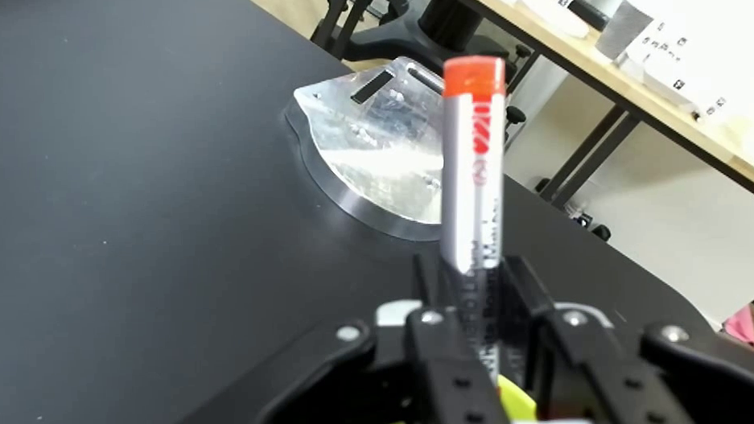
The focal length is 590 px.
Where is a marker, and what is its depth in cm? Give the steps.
Location: (472, 73)
Edge pixels: (441, 218), (500, 219)
Apparent size = sqrt((500 - 441)^2 + (219 - 218)^2) = 59 px
Real size ≈ 1.6 cm
Distance from the camera = focal length * real size / apparent size = 590 * 1.6 / 59 = 16.0 cm
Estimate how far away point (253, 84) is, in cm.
47.8
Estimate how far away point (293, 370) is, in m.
0.11
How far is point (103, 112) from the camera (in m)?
0.37
